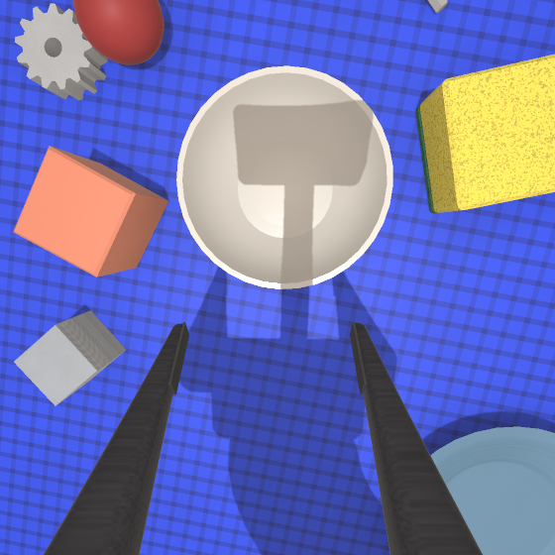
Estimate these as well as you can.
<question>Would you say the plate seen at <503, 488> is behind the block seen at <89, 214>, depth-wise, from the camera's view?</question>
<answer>Yes</answer>
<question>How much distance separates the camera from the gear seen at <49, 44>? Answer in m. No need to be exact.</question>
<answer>0.19</answer>
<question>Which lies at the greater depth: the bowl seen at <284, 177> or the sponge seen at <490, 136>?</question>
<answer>bowl</answer>
